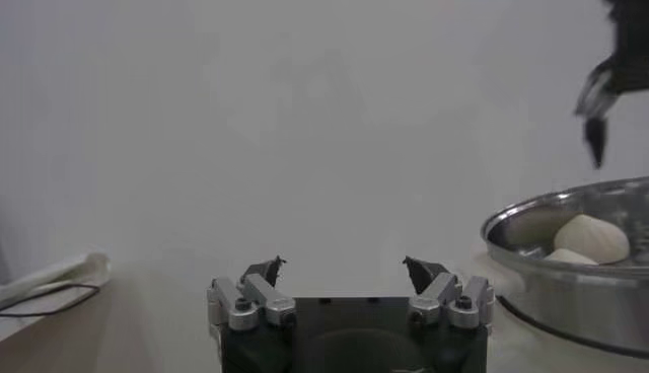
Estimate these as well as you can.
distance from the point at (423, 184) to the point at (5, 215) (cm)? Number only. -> 81.8
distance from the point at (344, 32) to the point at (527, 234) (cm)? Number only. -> 45.8
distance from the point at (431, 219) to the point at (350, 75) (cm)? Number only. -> 32.1
